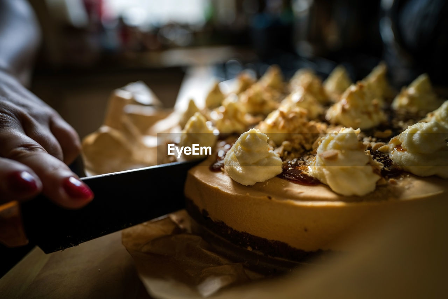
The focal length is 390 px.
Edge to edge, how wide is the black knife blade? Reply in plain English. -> For the black knife blade, the width is 3.2cm.
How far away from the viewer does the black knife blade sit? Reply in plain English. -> From where the picture was taken, the black knife blade is about 22.1cm away.
